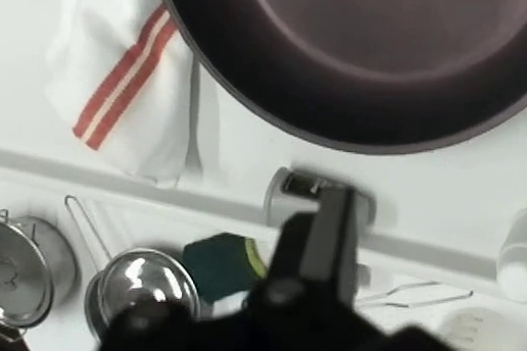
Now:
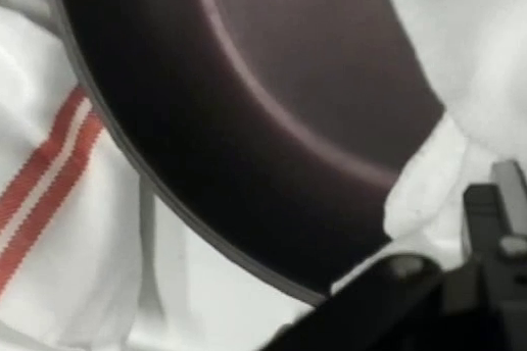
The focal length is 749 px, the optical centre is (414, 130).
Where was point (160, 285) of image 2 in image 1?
[200, 149]
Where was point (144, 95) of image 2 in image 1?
[201, 14]
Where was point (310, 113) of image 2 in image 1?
[305, 31]
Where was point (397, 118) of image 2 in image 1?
[359, 35]
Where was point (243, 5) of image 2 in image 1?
out of view
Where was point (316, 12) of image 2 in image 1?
out of view
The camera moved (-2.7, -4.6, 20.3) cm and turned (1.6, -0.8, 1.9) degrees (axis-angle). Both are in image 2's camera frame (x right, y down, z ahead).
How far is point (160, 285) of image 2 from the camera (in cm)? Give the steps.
Match in image 1: (200, 149)
Lens distortion: small
With the camera's turn undone = (200, 149) rotated by (-1.6, 0.8, -1.9) degrees = (212, 177)
Parallax in y = 177 − 285 = -108 px
Pixels from centre = 177 − 130 = 47 px
Depth = (focal length × move down − pixels from centre × move ahead) ÷ parallax = (749 × (-4.6) − 47 × 20.3) ÷ (-108) = (-3445.4 − 954.1) ÷ (-108) = -4399.5 ÷ (-108) = 40.7 cm
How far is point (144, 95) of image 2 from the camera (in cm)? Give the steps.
Match in image 1: (201, 14)
Lens distortion: small
With the camera's turn undone = (201, 14) rotated by (-1.6, 0.8, -1.9) degrees = (210, 43)
Parallax in x = 210 − 144 = 66 px
Pixels from centre = 210 − 414 = -204 px
Depth = (focal length × move right − pixels from centre × move ahead) ÷ parallax = (749 × (-2.7) − (-204) × 20.3) ÷ 66 = (-2022.3 − (-4141.2)) ÷ 66 = 2118.9 ÷ 66 = 32.1 cm
